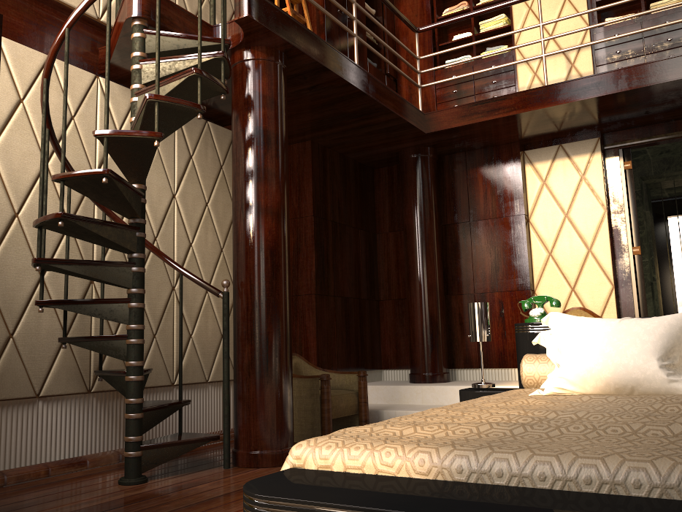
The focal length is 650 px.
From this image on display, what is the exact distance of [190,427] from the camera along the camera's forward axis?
4.03m

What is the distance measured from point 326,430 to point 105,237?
1.74m

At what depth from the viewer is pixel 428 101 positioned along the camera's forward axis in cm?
594

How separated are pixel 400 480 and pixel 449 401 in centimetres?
365

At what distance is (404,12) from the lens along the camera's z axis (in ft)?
20.2

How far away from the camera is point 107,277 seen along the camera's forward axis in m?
2.95

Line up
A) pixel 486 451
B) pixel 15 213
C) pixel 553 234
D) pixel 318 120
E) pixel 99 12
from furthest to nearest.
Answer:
pixel 553 234
pixel 318 120
pixel 99 12
pixel 15 213
pixel 486 451

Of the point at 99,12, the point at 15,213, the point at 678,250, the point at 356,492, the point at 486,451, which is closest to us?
the point at 356,492

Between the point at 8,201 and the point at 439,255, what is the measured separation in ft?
10.7

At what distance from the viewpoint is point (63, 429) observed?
3.27m

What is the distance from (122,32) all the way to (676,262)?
5.58 meters

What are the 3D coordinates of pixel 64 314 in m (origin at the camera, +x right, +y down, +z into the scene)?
(-1.36, 0.29, 3.17)

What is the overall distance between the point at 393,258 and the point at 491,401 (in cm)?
367

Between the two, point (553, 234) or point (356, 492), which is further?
point (553, 234)

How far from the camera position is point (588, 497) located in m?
1.02

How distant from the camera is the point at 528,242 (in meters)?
5.24

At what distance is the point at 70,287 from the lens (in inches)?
132

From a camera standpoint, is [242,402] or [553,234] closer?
[242,402]

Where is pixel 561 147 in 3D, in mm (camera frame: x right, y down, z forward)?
(1780, -871, 5236)

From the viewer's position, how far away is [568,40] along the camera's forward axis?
17.4 feet

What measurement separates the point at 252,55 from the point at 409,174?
2.20m

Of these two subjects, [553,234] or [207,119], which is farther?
[553,234]

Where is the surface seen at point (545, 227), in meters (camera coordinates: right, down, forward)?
(1.64, -0.23, 5.23)
